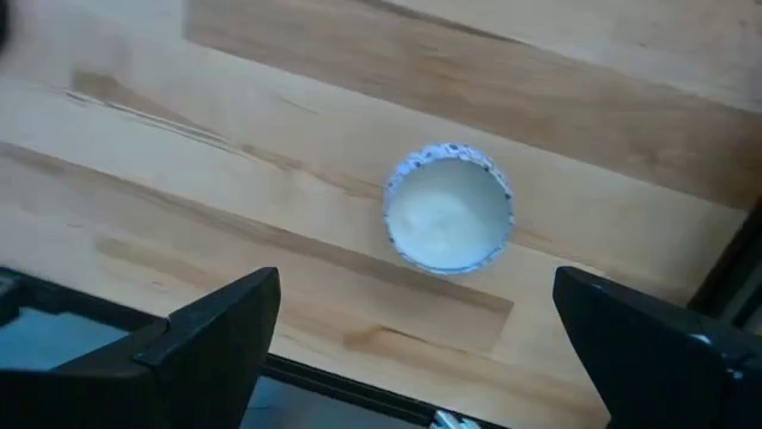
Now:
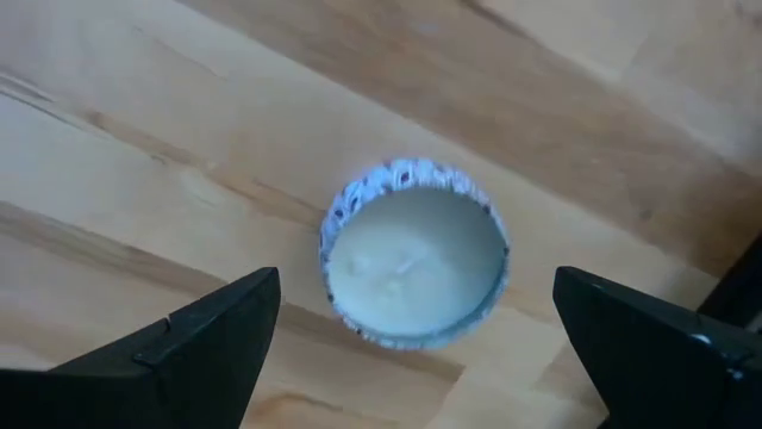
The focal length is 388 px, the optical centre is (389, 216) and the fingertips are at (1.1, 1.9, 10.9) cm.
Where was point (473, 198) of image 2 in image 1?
[476, 163]
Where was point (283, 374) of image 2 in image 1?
[374, 311]
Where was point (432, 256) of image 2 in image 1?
[458, 208]
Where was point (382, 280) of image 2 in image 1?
[428, 230]
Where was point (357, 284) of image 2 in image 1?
[411, 233]
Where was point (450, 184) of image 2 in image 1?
[457, 156]
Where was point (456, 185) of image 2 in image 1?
[462, 156]
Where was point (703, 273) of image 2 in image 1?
[726, 208]
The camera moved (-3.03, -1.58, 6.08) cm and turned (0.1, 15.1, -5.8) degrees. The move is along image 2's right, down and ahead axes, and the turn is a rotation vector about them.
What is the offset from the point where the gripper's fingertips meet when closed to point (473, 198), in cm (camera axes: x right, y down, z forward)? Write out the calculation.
Same point in image 1: (476, 163)
Lens distortion: small
Corrected for the turn = (476, 163) rotated by (-0.1, -15.1, 5.8) degrees = (377, 169)
Parallax in x = 377 - 473 = -96 px
Pixels from centre = 377 - 389 = -12 px
Depth = (focal length * move right - pixels from centre * move ahead) / parallax = (388 * (-3.03) - (-12) * 6.08) / (-96) = (-1175.64 - (-72.96)) / (-96) = -1102.68 / (-96) = 11.5 cm
Right of the camera = (x - centre x) * depth / focal length = (473 - 389) * 11.5 / 388 = 2.5 cm
Down from the camera = (y - centre y) * depth / focal length = (198 - 216) * 11.5 / 388 = -0.5 cm
Offset = (right, down, depth) - fingertips = (2.5, -0.5, 11.5) - (1.1, 1.9, 10.9) = (1.4, -2.4, 0.6) cm
Between the fingers? no
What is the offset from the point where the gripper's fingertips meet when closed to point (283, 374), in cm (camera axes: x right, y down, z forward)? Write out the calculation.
Same point in image 1: (374, 311)
Lens distortion: small
Corrected for the turn = (374, 311) rotated by (-0.1, -15.1, 5.8) degrees = (258, 309)
Parallax in y = 309 - 374 = -65 px
Pixels from centre = 309 - 216 = 93 px
Depth = (focal length * move down - pixels from centre * move ahead) / parallax = (388 * (-1.58) - 93 * 6.08) / (-65) = (-613.04 - 565.44) / (-65) = -1178.48 / (-65) = 18.1 cm
Right of the camera = (x - centre x) * depth / focal length = (283 - 389) * 18.1 / 388 = -4.9 cm
Down from the camera = (y - centre y) * depth / focal length = (374 - 216) * 18.1 / 388 = 7.4 cm
Offset = (right, down, depth) - fingertips = (-4.9, 7.4, 18.1) - (1.1, 1.9, 10.9) = (-6.0, 5.5, 7.2) cm
Between the fingers? no
